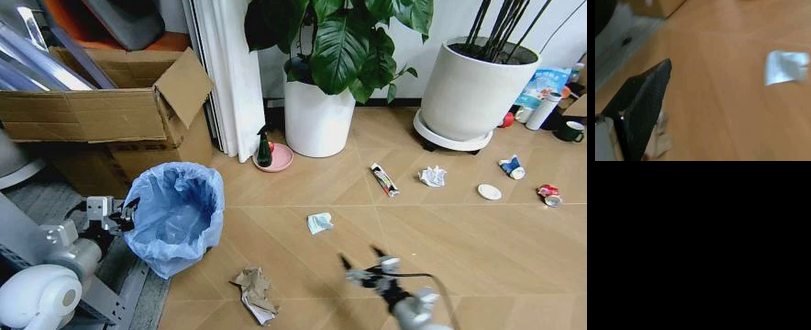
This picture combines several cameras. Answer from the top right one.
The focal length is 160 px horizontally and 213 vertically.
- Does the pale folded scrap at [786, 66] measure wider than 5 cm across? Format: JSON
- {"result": true}
